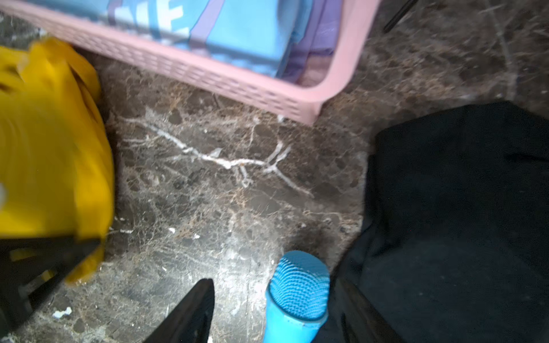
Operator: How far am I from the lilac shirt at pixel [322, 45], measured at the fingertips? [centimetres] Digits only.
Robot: 17.5
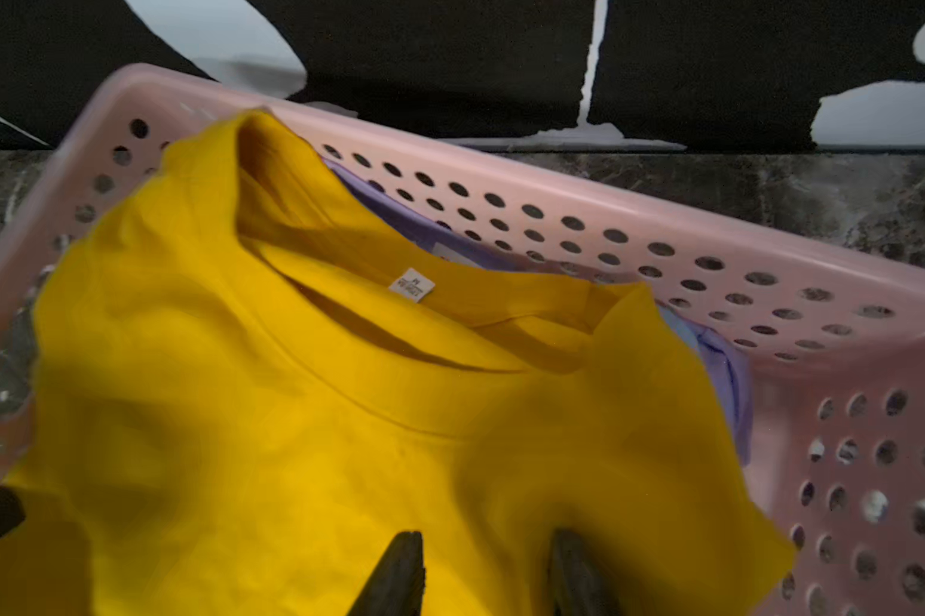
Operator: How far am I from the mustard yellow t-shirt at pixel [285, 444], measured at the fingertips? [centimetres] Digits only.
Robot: 8.7
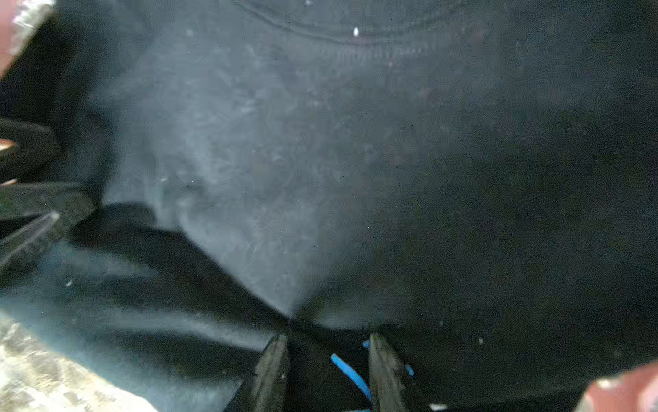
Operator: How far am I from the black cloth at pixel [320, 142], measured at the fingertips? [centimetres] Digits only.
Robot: 7.9
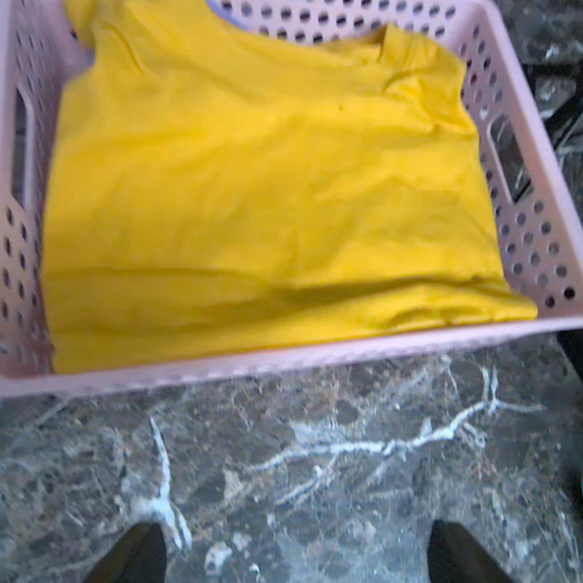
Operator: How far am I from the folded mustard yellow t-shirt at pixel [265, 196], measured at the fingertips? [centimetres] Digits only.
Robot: 19.8
